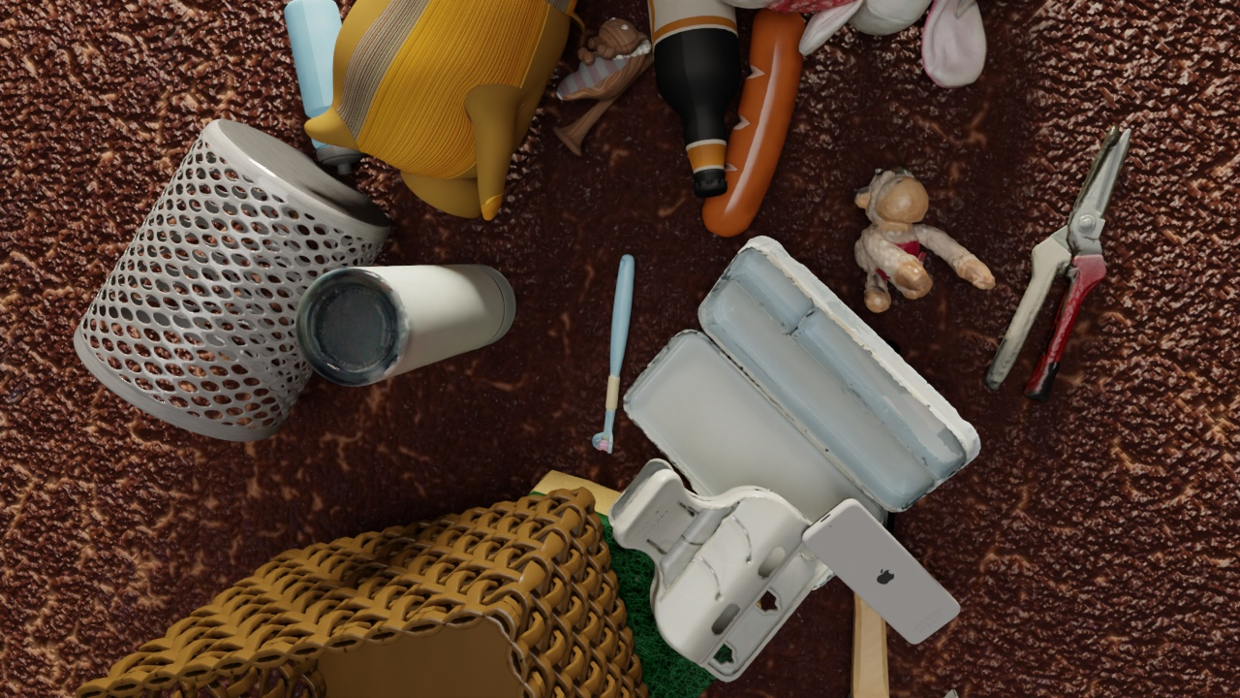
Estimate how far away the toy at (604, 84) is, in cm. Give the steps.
Edges: (636, 28), (554, 133)
True size parallel to the image plane ≈ 9.6 cm
Apparent size = √((636 - 554)² + (133 - 28)²) = 133 px
Focal length ≈ 890 px
Distance = focal length × true size / apparent size = 890 × 9.6 / 133 = 64.2 cm
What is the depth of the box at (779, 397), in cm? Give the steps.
Edges: (716, 280), (937, 487)
True size parallel to the image plane ≈ 21.5 cm
Apparent size = √((937 - 716)² + (487 - 280)²) = 303 px
Distance = focal length × true size / apparent size = 890 × 21.5 / 303 = 63.2 cm
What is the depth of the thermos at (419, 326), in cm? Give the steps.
Edges: (296, 328), (515, 317)
True size parallel to the image plane ≈ 14.5 cm
Apparent size = √((515 - 296)² + (328 - 317)²) = 219 px
Distance = focal length × true size / apparent size = 890 × 14.5 / 219 = 58.9 cm
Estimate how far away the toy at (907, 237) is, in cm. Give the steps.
Edges: (892, 169), (920, 298)
True size parallel to the image plane ≈ 9.2 cm
Apparent size = √((920 - 892)² + (298 - 169)²) = 132 px
Distance = focal length × true size / apparent size = 890 × 9.2 / 132 = 62.0 cm
